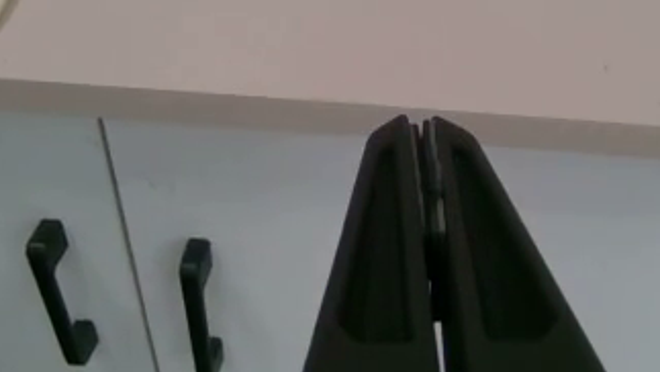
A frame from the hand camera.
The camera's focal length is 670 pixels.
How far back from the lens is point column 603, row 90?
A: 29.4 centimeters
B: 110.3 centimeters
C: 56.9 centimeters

A

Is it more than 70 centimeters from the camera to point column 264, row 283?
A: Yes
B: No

B

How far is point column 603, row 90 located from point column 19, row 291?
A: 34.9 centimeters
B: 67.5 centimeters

A

